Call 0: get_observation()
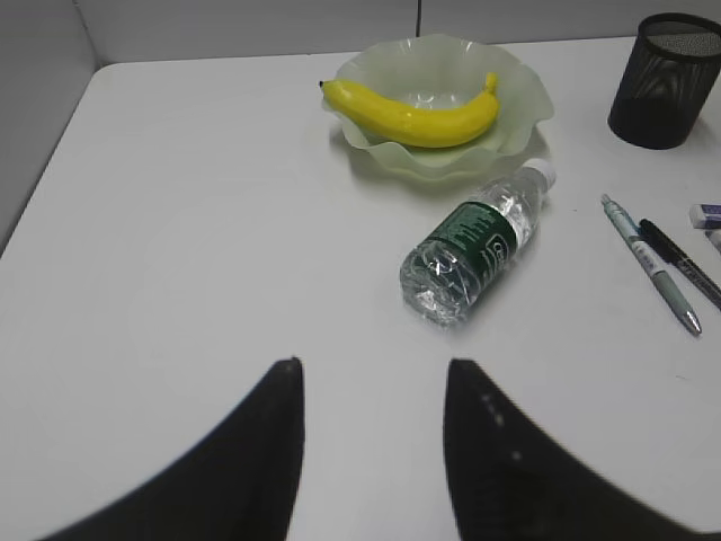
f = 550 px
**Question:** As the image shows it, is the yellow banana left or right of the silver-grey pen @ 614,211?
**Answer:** left

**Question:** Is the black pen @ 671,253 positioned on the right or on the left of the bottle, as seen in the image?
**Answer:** right

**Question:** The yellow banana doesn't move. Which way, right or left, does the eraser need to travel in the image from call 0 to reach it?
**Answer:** left

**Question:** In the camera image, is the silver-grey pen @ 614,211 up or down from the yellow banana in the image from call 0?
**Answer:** down

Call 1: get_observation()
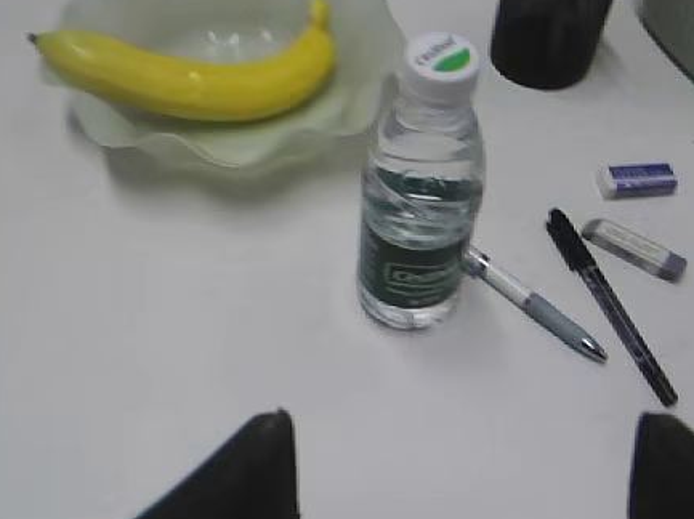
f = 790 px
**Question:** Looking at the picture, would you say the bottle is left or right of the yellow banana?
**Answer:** right

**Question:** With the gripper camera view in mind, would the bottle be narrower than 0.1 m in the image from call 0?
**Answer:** yep

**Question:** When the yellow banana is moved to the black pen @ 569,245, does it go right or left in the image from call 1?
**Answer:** right

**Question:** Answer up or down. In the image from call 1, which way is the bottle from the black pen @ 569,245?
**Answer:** up

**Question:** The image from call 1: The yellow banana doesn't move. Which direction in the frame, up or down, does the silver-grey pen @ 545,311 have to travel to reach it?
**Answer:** up

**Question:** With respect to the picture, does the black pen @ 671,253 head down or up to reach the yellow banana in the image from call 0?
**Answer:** up

